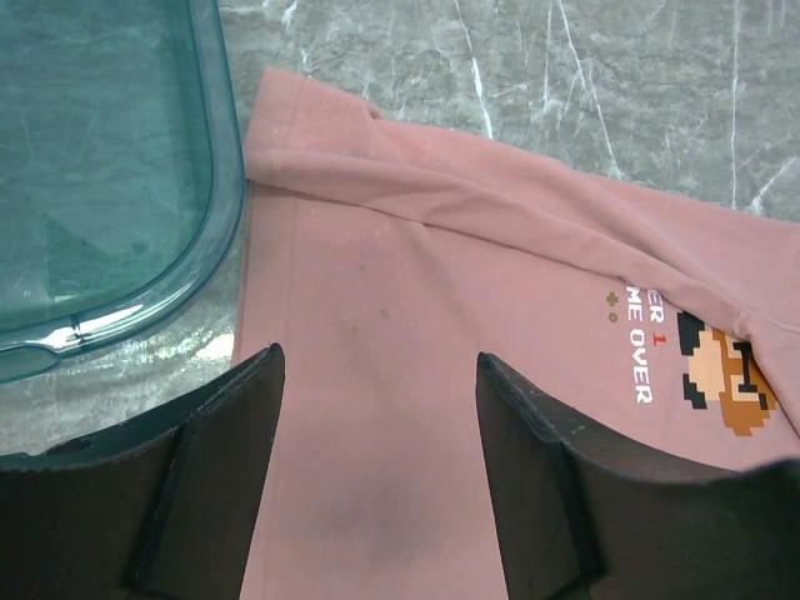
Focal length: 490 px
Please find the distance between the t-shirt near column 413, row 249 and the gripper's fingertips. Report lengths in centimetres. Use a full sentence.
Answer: The t-shirt near column 413, row 249 is located 18.9 centimetres from the end effector's fingertips.
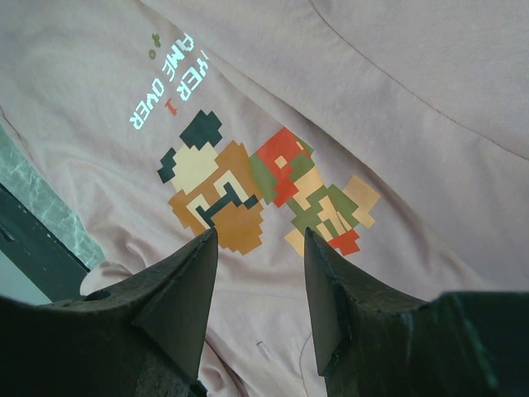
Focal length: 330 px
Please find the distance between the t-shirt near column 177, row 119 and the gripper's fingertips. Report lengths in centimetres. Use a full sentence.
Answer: The t-shirt near column 177, row 119 is located 16.1 centimetres from the end effector's fingertips.
